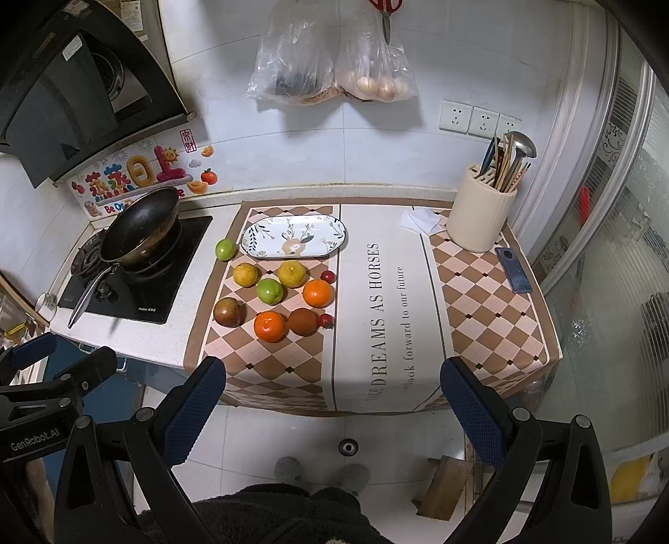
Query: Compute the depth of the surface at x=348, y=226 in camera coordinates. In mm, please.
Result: 715 mm from the camera.
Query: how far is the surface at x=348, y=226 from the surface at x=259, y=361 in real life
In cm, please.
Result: About 43.4 cm.
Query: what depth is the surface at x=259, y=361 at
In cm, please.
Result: The surface at x=259, y=361 sits about 49.4 cm away.
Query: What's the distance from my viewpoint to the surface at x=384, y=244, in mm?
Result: 669 mm, roughly.
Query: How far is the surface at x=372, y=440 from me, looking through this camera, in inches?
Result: I'd say 40.6 in.
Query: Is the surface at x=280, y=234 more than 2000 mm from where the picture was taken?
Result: Nope
